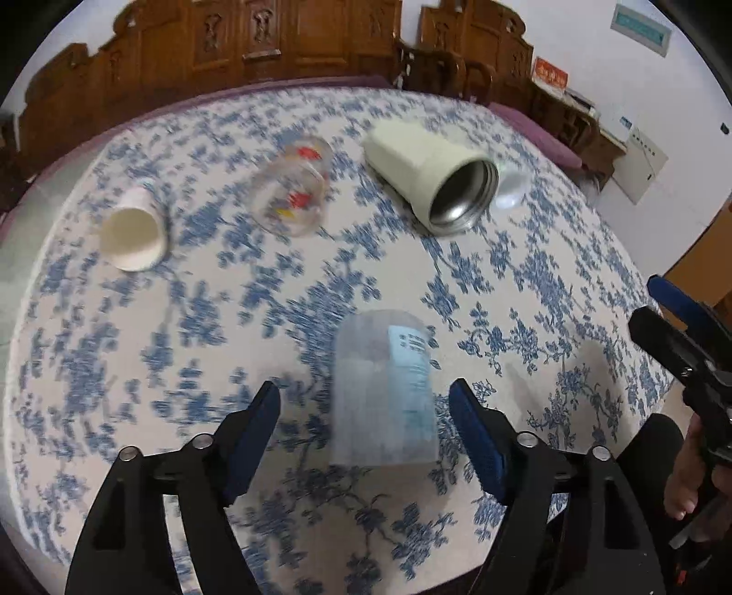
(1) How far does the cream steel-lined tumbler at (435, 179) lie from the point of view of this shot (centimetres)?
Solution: I'd say 20.3 centimetres.
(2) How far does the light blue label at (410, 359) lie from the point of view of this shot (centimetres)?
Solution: Somewhere near 14.1 centimetres.
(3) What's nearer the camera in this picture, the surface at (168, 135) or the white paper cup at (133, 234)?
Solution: It looks like the white paper cup at (133, 234) is nearer.
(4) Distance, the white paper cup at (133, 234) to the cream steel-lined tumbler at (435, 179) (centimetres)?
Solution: About 26.6 centimetres.
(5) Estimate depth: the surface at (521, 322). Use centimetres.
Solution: That's 22.8 centimetres.
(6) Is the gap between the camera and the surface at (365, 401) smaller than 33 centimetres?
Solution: yes
